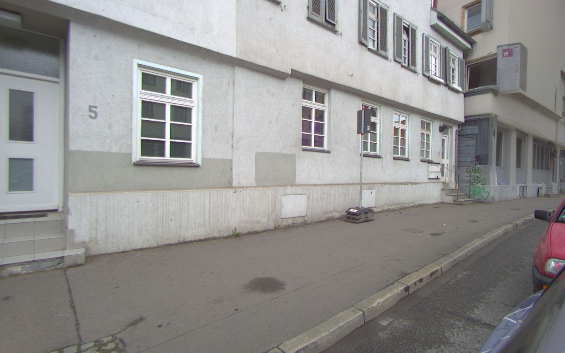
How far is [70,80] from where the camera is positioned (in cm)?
432

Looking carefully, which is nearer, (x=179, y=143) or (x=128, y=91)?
(x=128, y=91)

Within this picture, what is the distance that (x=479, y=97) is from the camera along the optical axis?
13586 mm

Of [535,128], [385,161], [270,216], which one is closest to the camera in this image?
[270,216]

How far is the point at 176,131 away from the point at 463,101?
13264 millimetres

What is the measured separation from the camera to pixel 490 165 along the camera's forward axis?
13.3 m

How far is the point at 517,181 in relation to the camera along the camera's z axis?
14.3 metres

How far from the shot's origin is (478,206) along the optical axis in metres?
11.3

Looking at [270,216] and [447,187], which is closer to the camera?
[270,216]

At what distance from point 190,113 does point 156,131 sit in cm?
76

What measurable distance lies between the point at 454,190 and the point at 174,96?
40.5 feet

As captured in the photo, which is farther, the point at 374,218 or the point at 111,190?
the point at 374,218

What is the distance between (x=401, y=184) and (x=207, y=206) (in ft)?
24.3

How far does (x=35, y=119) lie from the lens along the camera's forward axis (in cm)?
474

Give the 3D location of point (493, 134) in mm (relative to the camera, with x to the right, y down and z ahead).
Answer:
(9681, -1684, 13200)

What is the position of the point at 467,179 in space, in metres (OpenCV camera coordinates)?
(9.12, 0.28, 14.10)

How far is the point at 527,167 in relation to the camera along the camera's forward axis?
1512cm

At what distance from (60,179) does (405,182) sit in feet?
32.4

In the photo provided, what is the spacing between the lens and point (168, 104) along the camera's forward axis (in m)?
5.33

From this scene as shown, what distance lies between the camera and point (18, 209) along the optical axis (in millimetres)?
4625

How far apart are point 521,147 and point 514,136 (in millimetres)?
1231

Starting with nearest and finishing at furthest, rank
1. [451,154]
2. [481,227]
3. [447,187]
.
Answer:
[481,227] → [447,187] → [451,154]

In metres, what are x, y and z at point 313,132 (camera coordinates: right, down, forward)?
(0.92, -1.04, 7.74)
